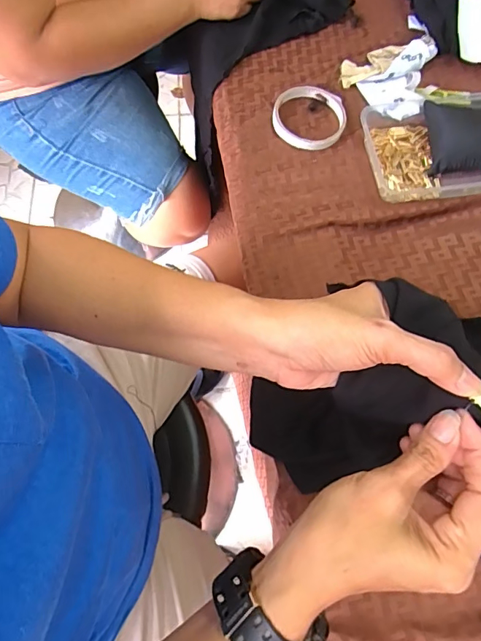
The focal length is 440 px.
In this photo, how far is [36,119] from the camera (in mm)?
624

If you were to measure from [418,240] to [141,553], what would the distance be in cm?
42.3

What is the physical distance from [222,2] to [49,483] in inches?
21.90

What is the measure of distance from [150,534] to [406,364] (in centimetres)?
33.3

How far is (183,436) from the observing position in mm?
604

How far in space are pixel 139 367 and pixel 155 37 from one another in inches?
16.20

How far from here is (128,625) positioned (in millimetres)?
431

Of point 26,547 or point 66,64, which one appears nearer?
point 26,547

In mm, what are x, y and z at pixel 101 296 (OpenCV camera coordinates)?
(-97, -18, 307)

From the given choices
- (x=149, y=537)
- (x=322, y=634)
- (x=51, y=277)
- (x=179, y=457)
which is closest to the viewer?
(x=322, y=634)

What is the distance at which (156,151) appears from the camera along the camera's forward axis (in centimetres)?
67.1

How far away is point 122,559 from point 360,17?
27.11 inches

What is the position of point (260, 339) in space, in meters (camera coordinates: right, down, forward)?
(0.012, 0.010, 0.264)

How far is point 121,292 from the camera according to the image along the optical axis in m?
0.303

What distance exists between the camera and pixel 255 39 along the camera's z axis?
529mm

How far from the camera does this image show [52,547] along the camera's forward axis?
288mm

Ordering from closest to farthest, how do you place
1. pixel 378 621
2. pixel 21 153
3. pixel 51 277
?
pixel 51 277, pixel 378 621, pixel 21 153

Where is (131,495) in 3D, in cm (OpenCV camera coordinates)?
(-10.1, 15.8, 42.3)

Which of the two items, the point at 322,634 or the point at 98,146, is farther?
the point at 98,146

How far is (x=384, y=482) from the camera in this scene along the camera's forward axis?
0.827 ft

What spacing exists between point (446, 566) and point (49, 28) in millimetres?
578

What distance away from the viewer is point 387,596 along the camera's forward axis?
0.391 metres
